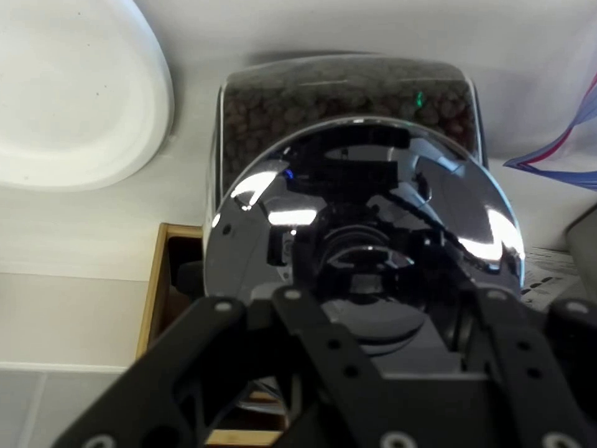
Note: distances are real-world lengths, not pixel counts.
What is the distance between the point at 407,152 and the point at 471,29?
0.132 m

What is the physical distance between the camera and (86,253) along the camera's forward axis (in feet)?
1.558

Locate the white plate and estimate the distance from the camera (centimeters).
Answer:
[24,93], 30.2 centimeters

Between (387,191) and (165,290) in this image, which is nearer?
(387,191)

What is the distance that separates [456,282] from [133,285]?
0.456 m

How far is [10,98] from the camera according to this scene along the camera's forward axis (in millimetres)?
304

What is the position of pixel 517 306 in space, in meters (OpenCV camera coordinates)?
(0.058, 0.022, 0.123)

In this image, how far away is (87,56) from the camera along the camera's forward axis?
28.1cm

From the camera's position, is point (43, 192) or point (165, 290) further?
point (165, 290)

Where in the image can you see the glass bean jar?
(347, 93)

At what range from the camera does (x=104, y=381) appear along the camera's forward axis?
0.473 metres

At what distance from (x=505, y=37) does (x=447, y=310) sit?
212 millimetres

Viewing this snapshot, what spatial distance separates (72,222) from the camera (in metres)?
0.429

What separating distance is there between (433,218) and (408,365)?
6.3cm

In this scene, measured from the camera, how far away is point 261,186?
0.196 meters

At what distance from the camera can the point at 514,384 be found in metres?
0.085

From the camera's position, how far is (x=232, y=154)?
24.0 cm

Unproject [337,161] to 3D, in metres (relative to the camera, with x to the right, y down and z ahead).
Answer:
(0.017, -0.027, 0.194)

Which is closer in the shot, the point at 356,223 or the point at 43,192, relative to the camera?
the point at 356,223
